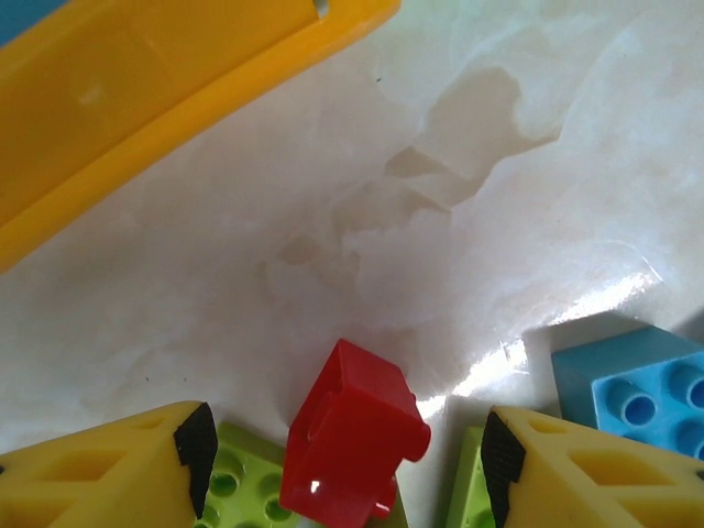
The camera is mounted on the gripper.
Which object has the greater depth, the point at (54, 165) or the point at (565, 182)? The point at (565, 182)
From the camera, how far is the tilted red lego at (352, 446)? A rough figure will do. Approximately 9 centimeters
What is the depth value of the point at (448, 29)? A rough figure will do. Approximately 11 centimeters
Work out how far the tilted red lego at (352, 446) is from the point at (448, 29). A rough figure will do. Approximately 10 centimeters
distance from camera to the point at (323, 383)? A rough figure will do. Approximately 11 centimeters
